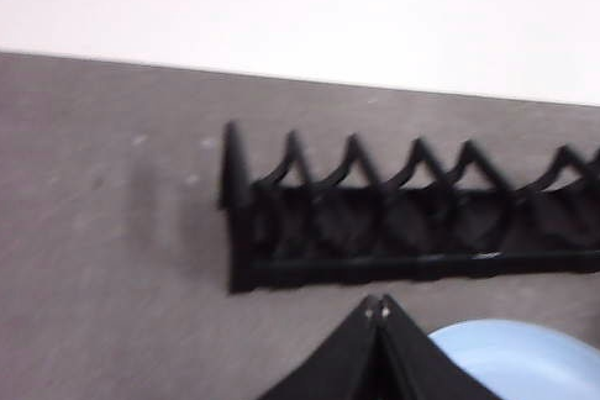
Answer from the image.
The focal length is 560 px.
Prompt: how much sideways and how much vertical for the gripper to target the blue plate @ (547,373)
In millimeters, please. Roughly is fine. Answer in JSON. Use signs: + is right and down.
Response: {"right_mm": 117, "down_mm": 175}

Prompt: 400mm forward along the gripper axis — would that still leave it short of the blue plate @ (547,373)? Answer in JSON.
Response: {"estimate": false}

